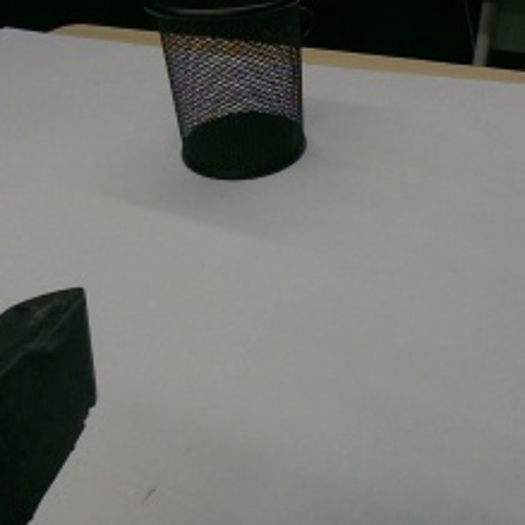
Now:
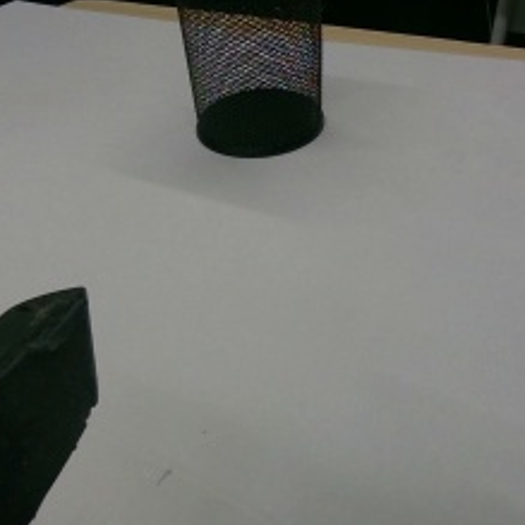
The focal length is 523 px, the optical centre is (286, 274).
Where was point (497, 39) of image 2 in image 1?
[479, 58]
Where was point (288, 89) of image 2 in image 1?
[271, 113]
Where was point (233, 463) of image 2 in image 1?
[217, 480]
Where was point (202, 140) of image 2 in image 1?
[187, 163]
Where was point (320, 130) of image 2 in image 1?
[302, 152]
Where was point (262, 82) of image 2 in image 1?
[245, 106]
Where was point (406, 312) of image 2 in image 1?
[385, 328]
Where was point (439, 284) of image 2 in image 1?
[418, 300]
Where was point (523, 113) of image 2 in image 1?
[499, 132]
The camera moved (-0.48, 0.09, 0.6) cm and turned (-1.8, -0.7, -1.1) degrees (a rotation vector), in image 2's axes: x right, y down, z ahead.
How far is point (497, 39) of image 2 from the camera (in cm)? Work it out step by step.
Match in image 1: (479, 58)
Lens distortion: small
Without the rotation = (479, 58) rotated by (1.8, 0.7, 1.1) degrees = (493, 41)
Disparity in x = 493 - 497 = -4 px, too small to triangulate
Depth ≈ 150.7 cm
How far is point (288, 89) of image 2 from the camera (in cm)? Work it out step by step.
Match in image 1: (271, 113)
Lens distortion: small
Without the rotation = (271, 113) rotated by (1.8, 0.7, 1.1) degrees = (281, 95)
Disparity in x = 281 - 288 = -7 px, too small to triangulate
Depth ≈ 29.1 cm
